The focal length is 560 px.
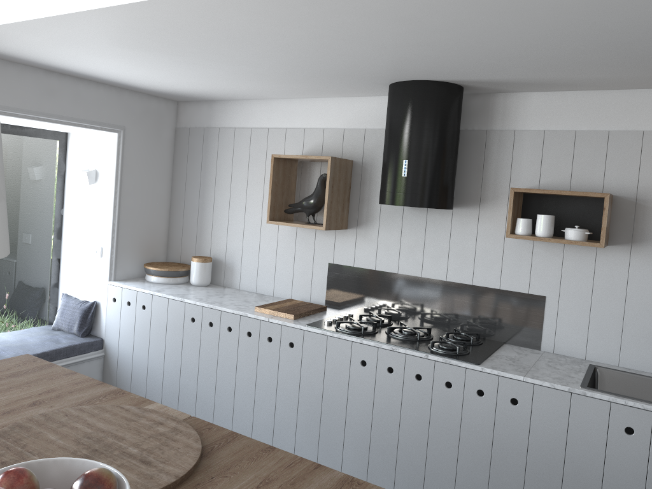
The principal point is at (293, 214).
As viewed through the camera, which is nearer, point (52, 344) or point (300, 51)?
point (300, 51)

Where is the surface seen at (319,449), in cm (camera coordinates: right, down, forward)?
(15, 131, 314)

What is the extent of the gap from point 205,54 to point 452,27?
125cm

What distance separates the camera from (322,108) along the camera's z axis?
3802 mm

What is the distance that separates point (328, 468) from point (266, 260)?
2.50 metres

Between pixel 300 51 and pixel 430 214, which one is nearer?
pixel 300 51

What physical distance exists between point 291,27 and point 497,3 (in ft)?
2.56

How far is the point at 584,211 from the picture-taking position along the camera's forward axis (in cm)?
293

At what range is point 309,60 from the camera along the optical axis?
2.74 m

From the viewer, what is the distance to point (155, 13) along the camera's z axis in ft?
7.04

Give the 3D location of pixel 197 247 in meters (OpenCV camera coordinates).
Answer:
(-0.75, 0.26, 4.39)

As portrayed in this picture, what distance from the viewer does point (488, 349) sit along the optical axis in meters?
2.97

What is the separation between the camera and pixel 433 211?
3.38 metres

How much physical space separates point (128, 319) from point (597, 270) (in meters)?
2.97

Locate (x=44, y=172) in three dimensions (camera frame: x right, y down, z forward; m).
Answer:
(-1.88, -0.31, 4.25)

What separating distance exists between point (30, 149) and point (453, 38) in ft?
10.6

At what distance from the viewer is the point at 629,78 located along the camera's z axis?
261 cm

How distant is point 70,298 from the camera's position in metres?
4.28

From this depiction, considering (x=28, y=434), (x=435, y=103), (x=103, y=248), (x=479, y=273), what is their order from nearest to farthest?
(x=28, y=434)
(x=435, y=103)
(x=479, y=273)
(x=103, y=248)

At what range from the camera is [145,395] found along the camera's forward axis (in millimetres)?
3886

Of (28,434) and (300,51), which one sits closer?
(28,434)

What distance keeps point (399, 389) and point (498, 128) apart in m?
1.55

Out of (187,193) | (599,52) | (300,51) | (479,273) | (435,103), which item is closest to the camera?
(599,52)
